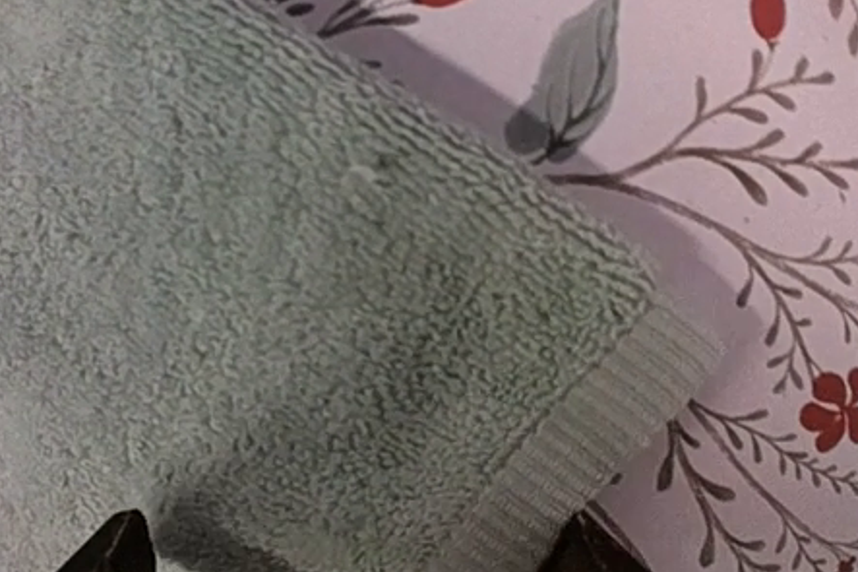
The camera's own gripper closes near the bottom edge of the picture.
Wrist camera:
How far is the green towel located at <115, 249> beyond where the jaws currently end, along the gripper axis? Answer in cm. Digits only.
3.0

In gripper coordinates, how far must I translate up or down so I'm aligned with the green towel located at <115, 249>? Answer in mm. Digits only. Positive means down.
-36

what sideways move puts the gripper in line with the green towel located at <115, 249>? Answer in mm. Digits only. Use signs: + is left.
+38

